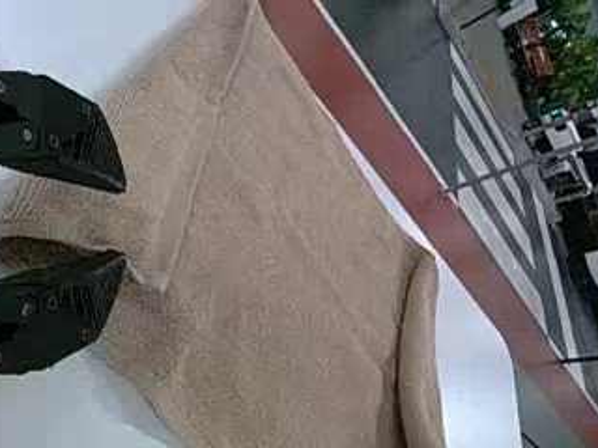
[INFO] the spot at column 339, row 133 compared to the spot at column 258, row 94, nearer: the spot at column 258, row 94
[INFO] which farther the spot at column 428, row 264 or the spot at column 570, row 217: the spot at column 570, row 217
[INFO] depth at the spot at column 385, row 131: 286.3cm
